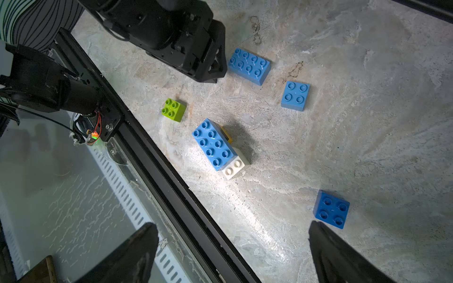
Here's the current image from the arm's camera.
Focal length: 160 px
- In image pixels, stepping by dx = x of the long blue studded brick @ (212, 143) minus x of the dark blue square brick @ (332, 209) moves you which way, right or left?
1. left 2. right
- 1
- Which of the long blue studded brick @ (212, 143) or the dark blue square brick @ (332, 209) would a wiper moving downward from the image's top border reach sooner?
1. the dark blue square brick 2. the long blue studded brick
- 2
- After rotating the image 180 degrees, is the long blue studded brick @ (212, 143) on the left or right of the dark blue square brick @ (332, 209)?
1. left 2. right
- 2
